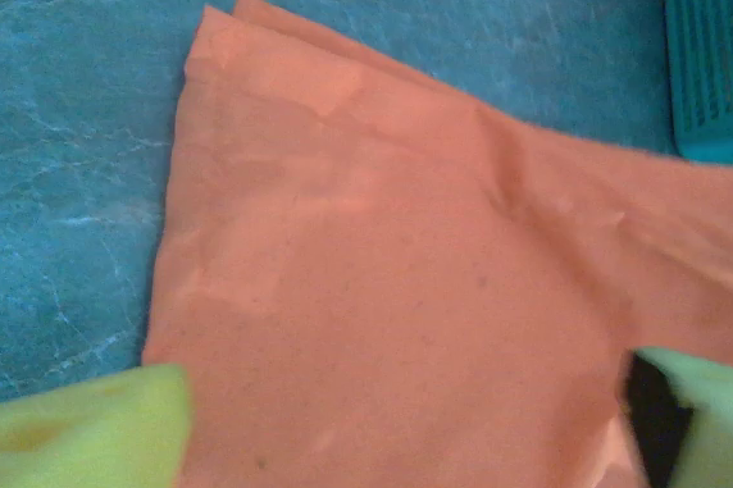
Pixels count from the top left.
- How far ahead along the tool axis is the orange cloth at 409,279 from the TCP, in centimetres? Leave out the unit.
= 15.2
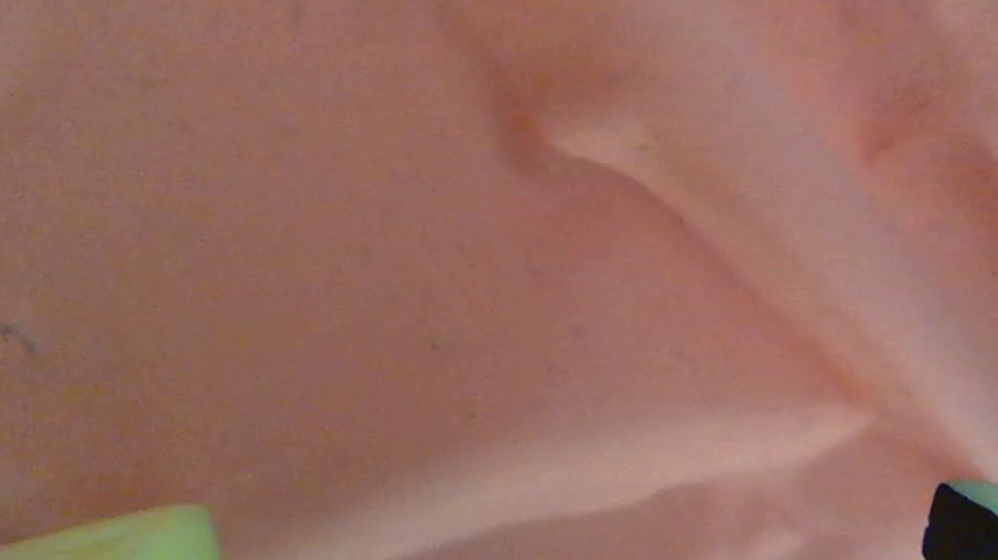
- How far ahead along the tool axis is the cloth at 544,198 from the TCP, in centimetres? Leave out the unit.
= 7.6
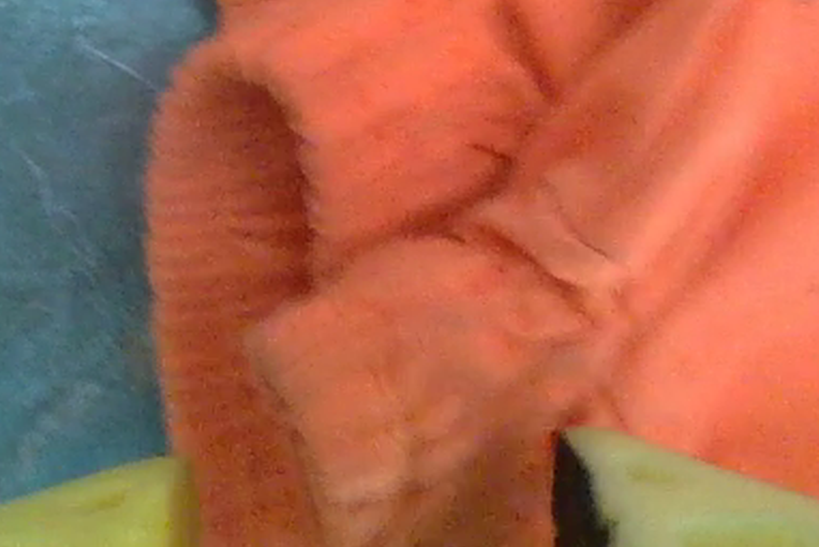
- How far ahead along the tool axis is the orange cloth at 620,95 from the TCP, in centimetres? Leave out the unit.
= 3.1
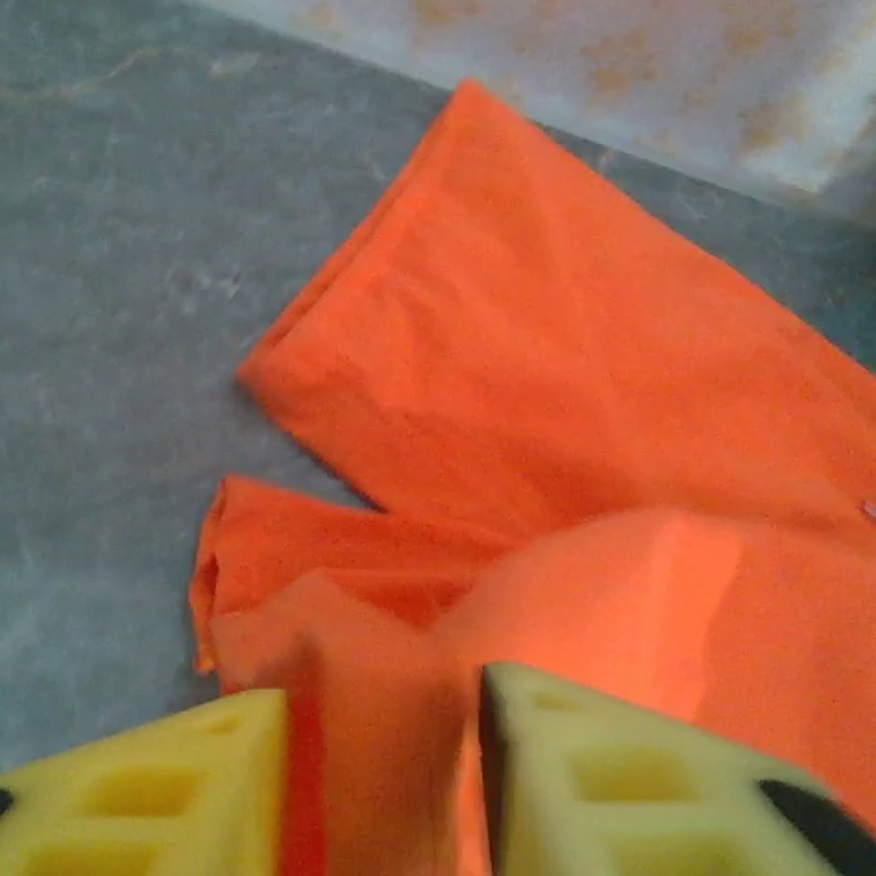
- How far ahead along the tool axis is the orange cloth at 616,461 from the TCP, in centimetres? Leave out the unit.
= 27.5
